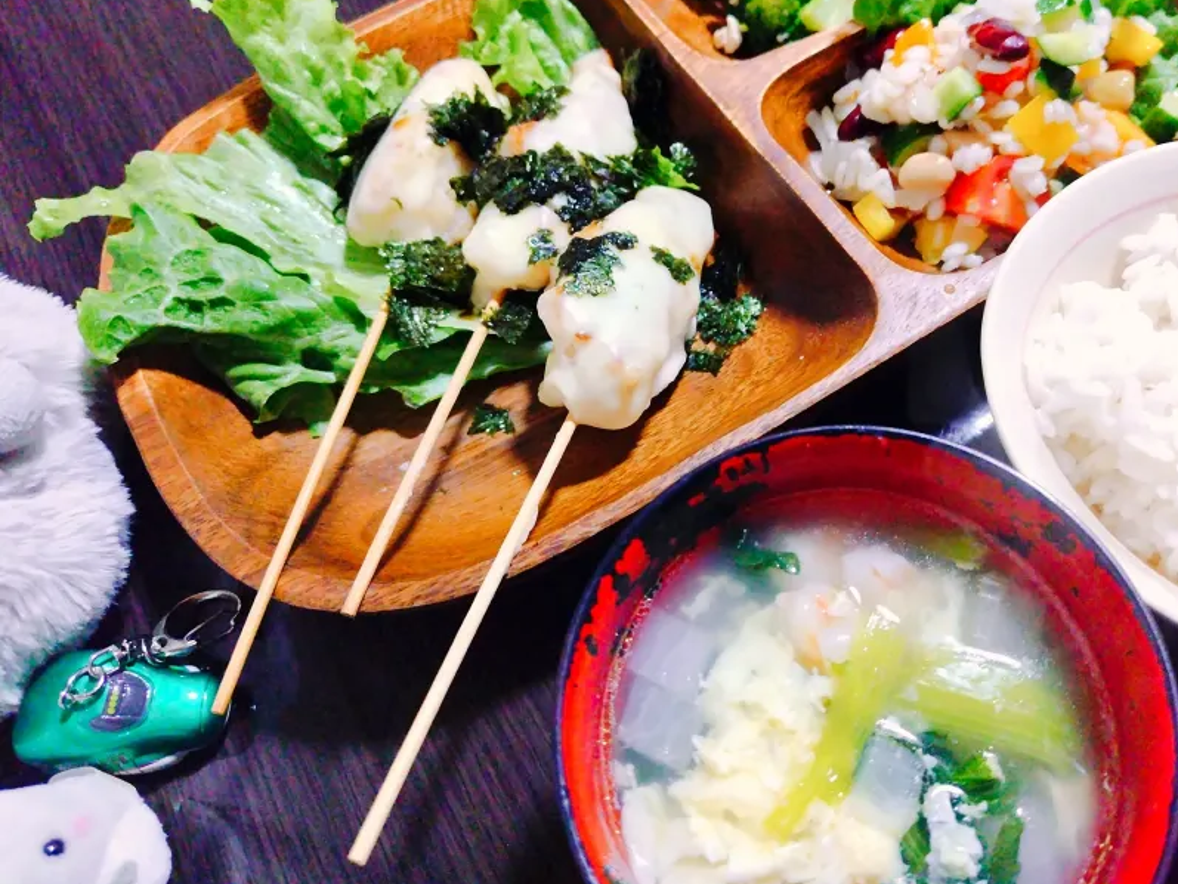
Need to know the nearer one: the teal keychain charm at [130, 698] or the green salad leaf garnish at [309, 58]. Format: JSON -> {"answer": "teal keychain charm"}
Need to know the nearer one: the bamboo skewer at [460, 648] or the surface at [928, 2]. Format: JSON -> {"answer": "bamboo skewer at [460, 648]"}
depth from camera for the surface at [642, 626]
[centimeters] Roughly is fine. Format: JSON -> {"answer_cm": 24}
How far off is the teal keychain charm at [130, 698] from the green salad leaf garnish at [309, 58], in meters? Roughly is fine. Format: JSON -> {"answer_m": 0.18}
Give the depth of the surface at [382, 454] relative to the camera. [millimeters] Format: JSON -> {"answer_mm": 310}
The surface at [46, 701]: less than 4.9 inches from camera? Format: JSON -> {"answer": false}
